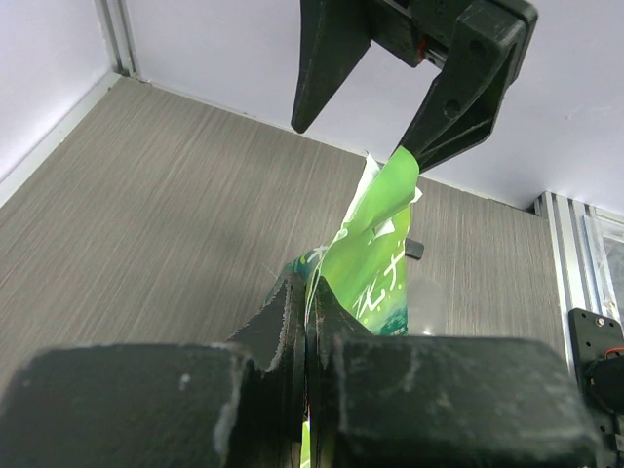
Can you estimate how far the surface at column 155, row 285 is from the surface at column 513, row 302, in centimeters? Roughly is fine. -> about 45 cm
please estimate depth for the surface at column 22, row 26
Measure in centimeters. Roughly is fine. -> about 43 cm
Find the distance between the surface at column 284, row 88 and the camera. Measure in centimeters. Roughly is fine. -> about 59 cm
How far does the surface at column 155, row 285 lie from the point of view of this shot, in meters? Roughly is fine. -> about 0.42 m
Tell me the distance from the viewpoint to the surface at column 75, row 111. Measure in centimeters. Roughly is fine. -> about 53 cm
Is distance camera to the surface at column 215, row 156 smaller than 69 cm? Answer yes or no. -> yes
